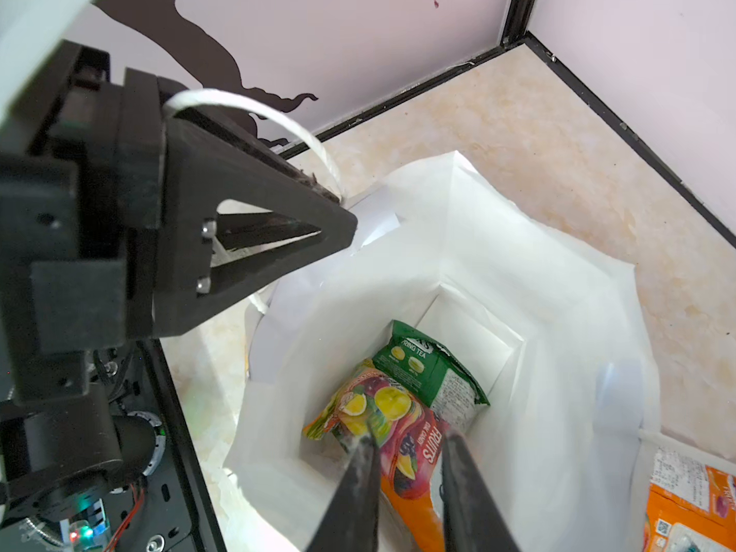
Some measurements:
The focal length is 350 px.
(1) Would a depth camera at this viewpoint give the green packet at 426,368 a greater depth reading than the orange packet at 410,479?
Solution: yes
(2) Is it correct to say that the green packet at 426,368 sits nearer to the camera than the orange packet at 410,479?
Solution: no
